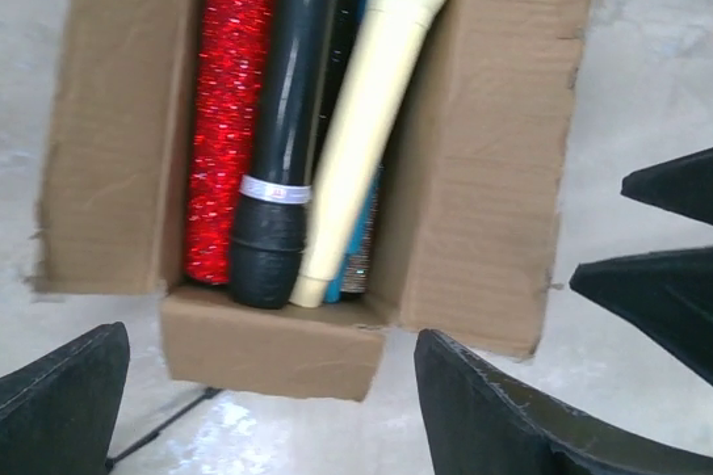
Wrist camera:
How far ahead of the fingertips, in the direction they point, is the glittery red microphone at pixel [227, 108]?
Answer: The glittery red microphone at pixel [227, 108] is 17.8 cm ahead.
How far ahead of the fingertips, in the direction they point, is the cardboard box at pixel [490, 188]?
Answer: The cardboard box at pixel [490, 188] is 13.1 cm ahead.
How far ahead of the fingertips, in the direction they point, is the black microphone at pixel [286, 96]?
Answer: The black microphone at pixel [286, 96] is 16.6 cm ahead.
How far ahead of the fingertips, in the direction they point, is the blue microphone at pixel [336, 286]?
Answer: The blue microphone at pixel [336, 286] is 13.7 cm ahead.
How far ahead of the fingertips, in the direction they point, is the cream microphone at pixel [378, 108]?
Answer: The cream microphone at pixel [378, 108] is 18.0 cm ahead.
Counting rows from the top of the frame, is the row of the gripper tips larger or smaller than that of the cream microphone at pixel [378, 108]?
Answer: The row number is larger for the gripper tips.
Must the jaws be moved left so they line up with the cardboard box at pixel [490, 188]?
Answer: no
